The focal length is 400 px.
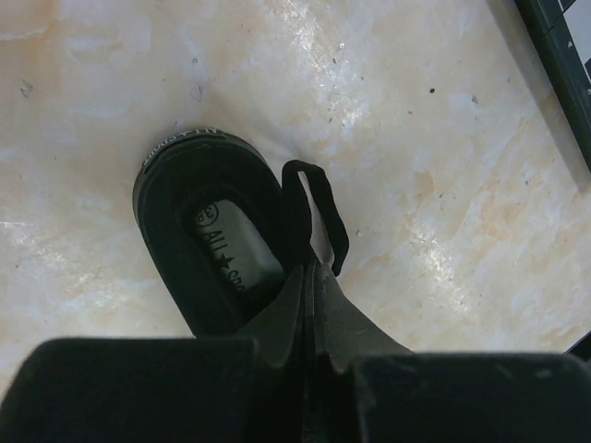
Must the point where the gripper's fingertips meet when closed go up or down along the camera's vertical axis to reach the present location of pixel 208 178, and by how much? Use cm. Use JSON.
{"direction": "up", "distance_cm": 3.7}

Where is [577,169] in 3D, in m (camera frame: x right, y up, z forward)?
(0.209, 0.039, 0.283)

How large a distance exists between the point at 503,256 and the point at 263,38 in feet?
0.77

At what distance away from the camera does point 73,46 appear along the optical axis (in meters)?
0.16

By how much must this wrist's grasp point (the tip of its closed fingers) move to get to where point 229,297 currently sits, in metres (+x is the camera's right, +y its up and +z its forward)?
(-0.036, -0.015, 0.031)

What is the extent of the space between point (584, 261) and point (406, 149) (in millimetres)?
228

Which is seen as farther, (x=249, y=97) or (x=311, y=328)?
(x=249, y=97)

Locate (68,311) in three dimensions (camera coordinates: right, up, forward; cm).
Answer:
(-11.3, -4.5, 20.3)

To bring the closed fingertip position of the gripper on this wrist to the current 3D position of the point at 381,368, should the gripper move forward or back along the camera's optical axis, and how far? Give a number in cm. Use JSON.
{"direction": "back", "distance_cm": 11.5}

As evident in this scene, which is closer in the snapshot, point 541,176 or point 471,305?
point 541,176

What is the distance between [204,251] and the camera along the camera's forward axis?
0.17m

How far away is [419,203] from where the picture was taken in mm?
248

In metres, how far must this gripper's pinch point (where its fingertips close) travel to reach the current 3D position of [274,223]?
0.03

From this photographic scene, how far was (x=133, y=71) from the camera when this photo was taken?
169 mm

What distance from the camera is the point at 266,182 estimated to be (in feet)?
0.56

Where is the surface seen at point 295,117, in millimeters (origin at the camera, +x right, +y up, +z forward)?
(0, 52, 200)

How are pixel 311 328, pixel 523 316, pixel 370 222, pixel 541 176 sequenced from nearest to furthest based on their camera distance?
pixel 311 328 < pixel 370 222 < pixel 541 176 < pixel 523 316

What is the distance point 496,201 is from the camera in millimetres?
270

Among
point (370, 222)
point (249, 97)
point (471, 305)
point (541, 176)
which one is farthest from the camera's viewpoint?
point (471, 305)

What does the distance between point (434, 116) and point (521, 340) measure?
9.59 inches

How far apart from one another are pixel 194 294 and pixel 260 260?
0.03 meters

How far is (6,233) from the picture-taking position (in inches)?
7.07

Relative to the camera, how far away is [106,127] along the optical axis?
0.17 metres

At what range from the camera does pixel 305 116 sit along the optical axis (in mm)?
202

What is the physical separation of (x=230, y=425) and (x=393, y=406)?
0.01m

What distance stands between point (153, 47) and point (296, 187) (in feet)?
0.30

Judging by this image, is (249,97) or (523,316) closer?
(249,97)
